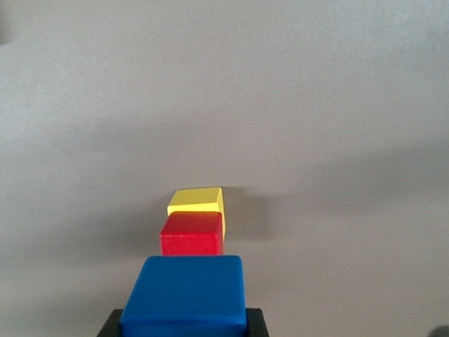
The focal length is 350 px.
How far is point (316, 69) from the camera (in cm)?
32.5
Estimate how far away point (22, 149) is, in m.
0.385
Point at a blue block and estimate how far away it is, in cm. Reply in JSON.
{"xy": [184, 315], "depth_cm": 13.5}
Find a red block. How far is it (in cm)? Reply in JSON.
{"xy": [190, 234], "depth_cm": 29.0}
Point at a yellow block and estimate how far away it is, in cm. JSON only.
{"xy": [194, 199], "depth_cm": 35.0}
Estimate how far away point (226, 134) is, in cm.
35.5
